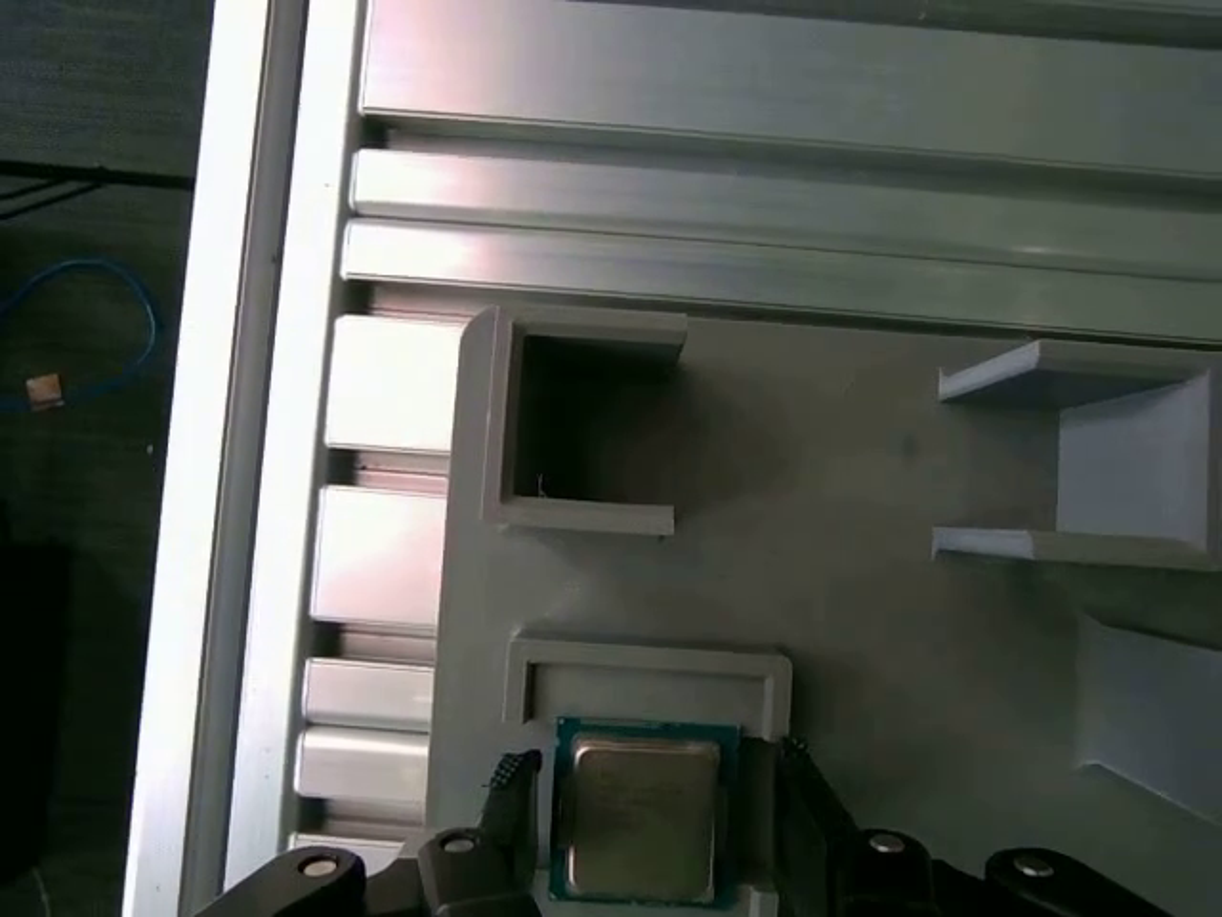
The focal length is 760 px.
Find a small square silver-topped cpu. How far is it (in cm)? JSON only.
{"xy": [642, 793], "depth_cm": 15.1}
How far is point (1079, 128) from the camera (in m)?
0.177
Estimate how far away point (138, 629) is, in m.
1.015
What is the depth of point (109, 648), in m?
1.012
